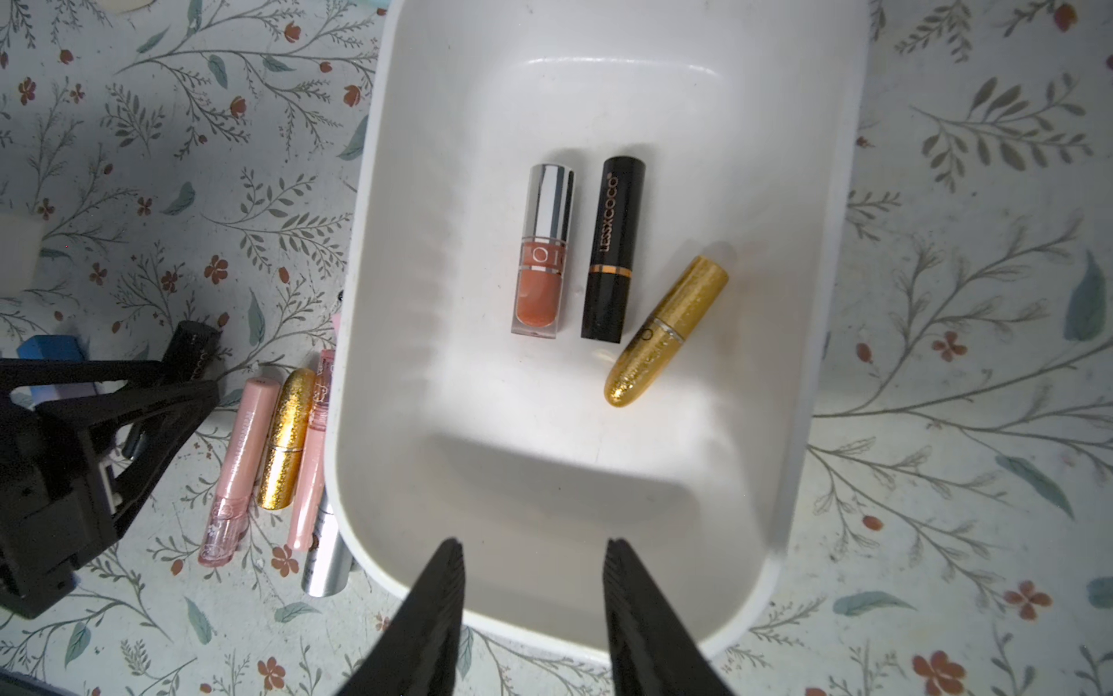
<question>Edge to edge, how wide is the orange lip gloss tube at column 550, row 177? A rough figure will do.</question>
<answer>2cm, roughly.</answer>
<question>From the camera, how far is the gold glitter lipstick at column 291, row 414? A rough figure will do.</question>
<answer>About 22cm from the camera.</answer>
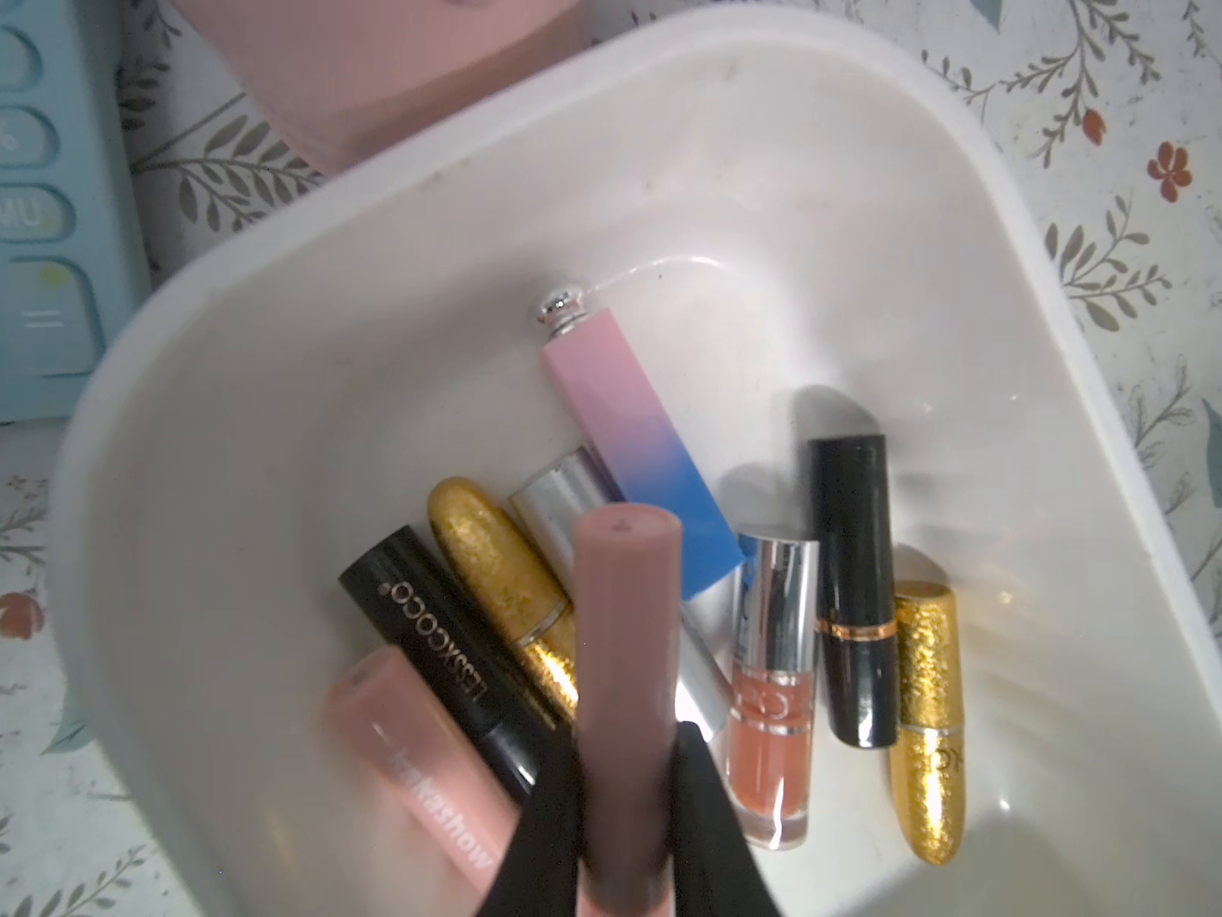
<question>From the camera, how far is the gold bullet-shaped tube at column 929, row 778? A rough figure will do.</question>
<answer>About 14cm from the camera.</answer>
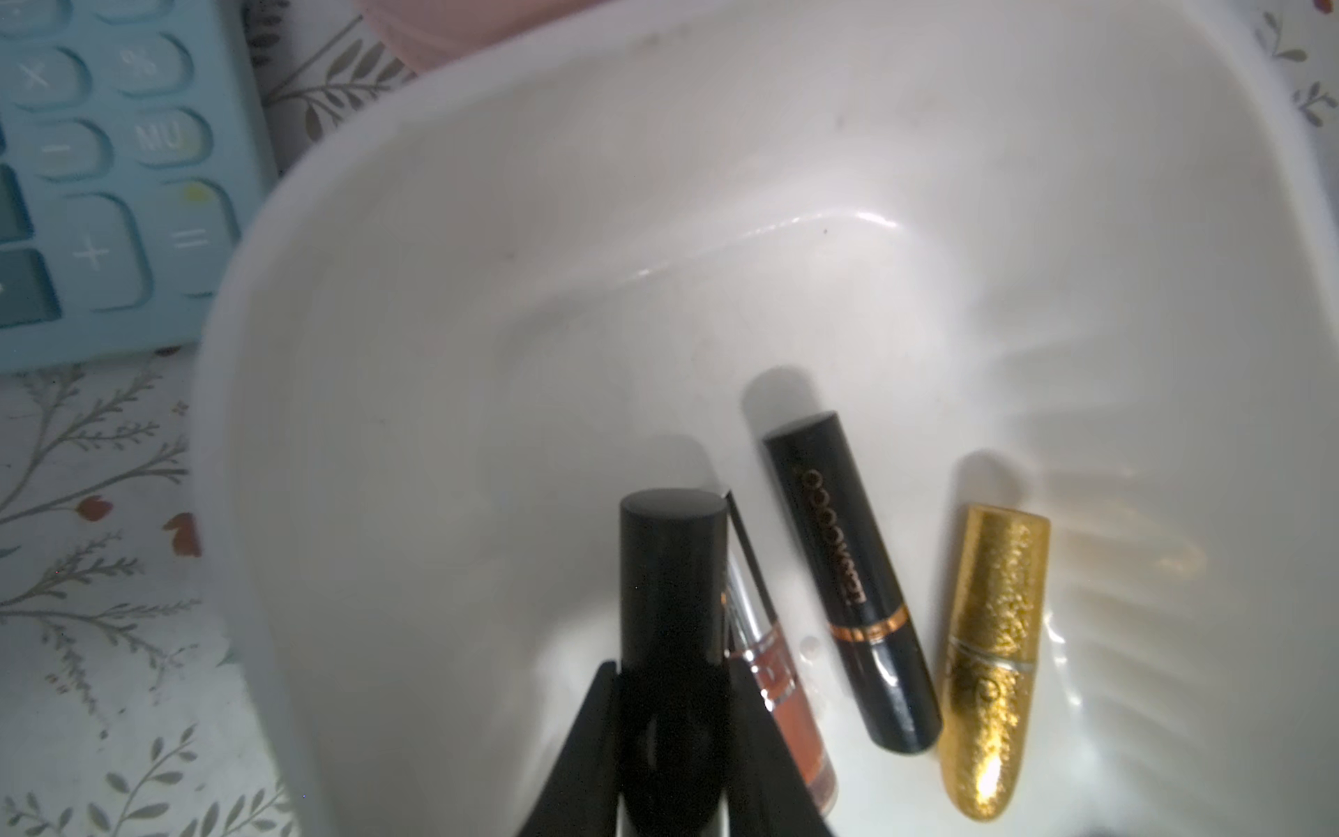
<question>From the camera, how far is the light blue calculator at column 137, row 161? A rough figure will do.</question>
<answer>About 10cm from the camera.</answer>
